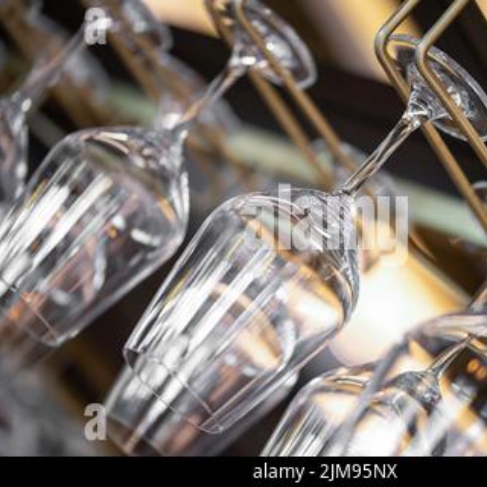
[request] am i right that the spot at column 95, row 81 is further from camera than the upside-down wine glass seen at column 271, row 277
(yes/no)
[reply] Yes
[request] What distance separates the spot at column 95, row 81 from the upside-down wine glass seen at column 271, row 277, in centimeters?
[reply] Around 60.9 centimeters, point to point.
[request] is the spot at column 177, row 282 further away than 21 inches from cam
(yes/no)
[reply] Yes
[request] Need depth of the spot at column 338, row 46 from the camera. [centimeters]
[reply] I'd estimate 129.2 centimeters.
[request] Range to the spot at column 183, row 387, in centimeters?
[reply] 94.1 centimeters.
